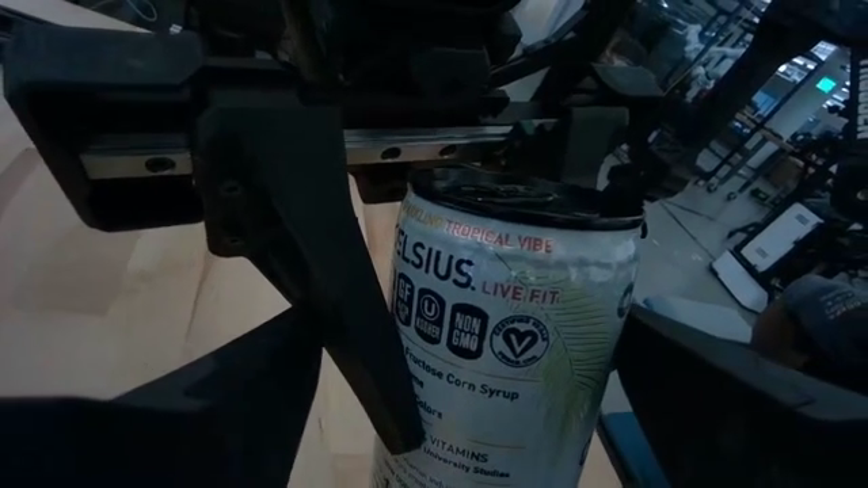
From where the picture was taken, the can at column 509, row 338 is about eight centimetres away.
